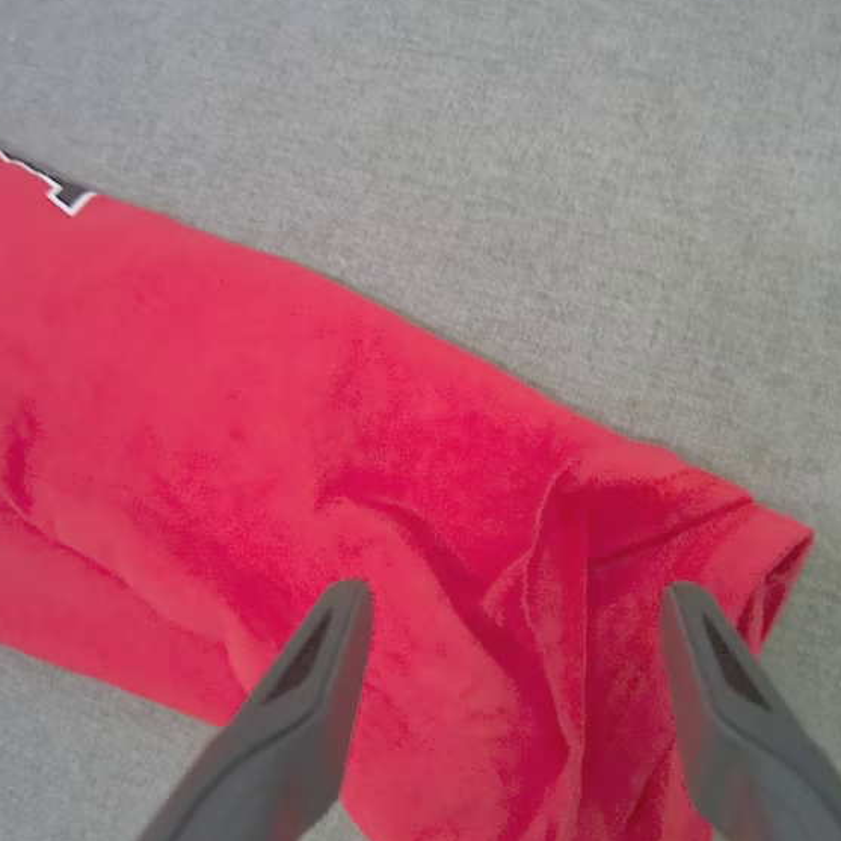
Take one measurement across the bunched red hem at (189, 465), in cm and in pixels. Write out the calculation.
Actual span ≈ 12.9 cm
Endpoints: (84, 674), (292, 263)
Apparent span = √((292 − 84)² + (674 − 263)²) = 461 px
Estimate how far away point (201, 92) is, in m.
0.25
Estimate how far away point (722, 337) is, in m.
0.19
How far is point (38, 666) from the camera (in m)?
0.22
